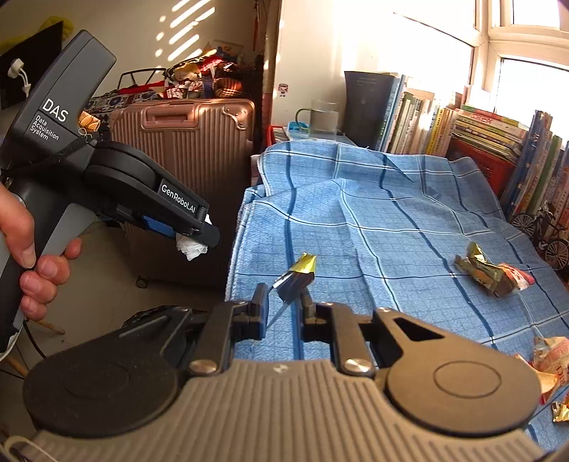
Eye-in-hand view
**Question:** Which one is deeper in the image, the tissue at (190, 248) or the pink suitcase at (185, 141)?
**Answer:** I think the pink suitcase.

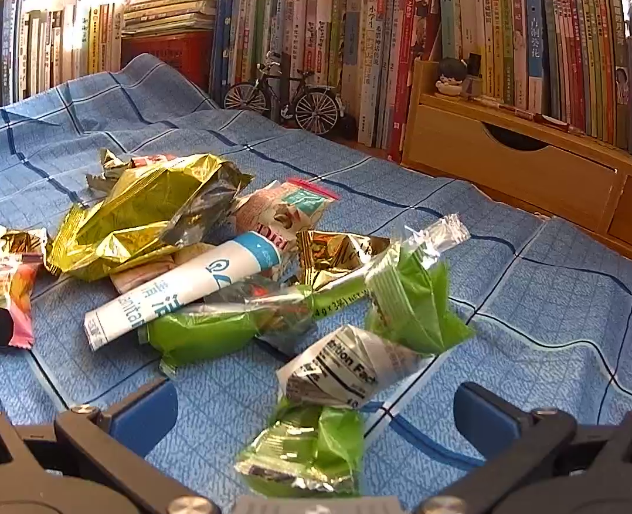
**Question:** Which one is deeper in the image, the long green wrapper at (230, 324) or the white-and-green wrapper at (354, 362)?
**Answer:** I think the long green wrapper.

